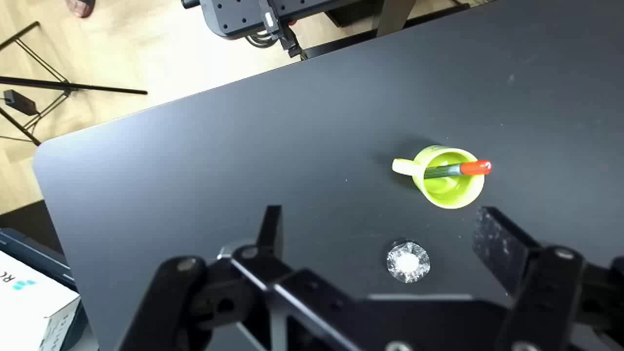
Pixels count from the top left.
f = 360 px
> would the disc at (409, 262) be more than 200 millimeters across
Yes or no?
No
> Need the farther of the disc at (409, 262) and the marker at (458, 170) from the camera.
The disc
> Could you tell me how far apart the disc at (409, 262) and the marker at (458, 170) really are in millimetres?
191 millimeters
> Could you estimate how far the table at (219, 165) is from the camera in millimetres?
645 millimeters
